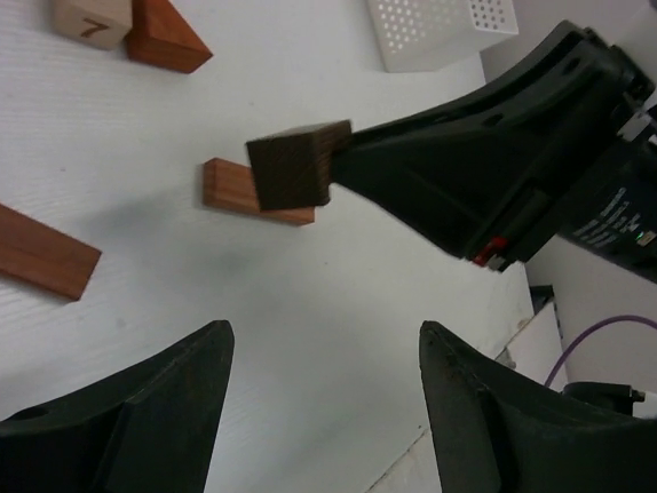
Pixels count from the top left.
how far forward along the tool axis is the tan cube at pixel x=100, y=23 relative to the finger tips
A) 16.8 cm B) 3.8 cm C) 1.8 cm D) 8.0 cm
A) 16.8 cm
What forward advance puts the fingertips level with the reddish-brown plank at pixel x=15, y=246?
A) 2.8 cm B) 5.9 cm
B) 5.9 cm
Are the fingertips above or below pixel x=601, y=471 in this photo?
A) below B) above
B) above
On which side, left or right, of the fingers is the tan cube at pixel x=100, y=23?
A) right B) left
B) left
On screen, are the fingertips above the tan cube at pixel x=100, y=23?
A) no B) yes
A) no
